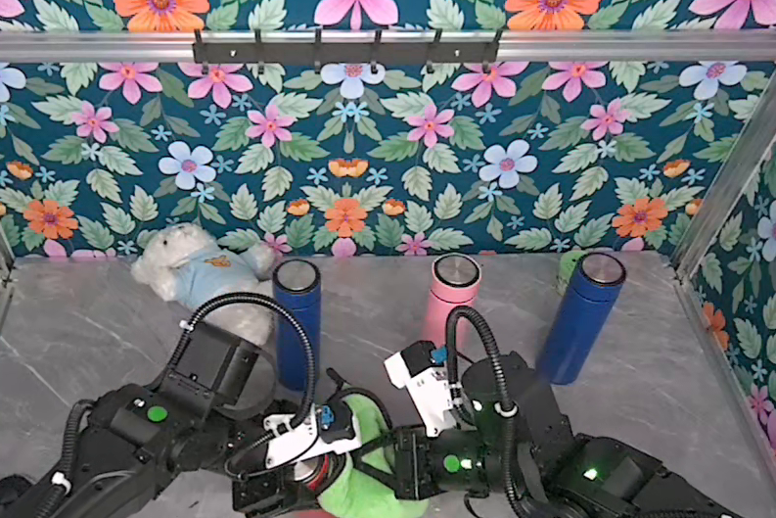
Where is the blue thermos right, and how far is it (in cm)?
(580, 316), 96.5 cm
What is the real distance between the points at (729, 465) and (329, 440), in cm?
65.8
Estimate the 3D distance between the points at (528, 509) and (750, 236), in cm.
77.9
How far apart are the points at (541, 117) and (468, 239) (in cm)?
24.9
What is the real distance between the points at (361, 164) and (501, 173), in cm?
22.5
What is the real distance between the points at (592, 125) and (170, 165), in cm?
64.1
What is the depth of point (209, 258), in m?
1.11
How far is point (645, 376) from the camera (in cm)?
107.8
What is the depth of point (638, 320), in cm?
115.1
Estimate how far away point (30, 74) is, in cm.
99.5
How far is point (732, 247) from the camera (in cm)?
114.5
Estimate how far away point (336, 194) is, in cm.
116.4
